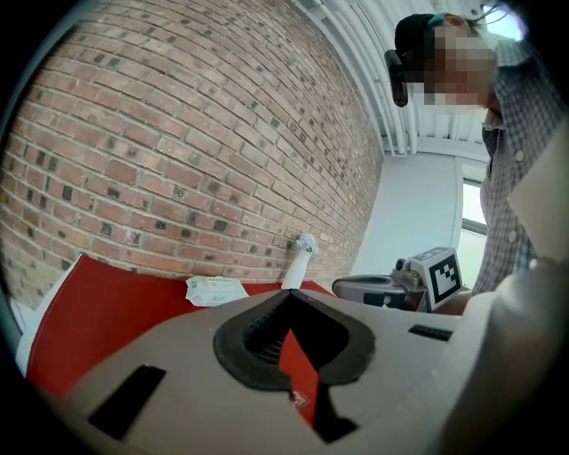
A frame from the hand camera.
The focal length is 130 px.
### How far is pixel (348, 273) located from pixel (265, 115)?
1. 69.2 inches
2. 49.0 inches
1.

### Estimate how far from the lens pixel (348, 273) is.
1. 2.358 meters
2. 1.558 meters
2.

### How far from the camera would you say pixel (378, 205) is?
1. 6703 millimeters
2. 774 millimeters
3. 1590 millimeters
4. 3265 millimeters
3.

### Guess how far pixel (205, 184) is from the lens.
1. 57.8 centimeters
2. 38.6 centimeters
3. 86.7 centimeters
2.

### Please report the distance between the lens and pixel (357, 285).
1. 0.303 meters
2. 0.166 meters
2.

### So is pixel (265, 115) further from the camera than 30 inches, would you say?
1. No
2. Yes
1.

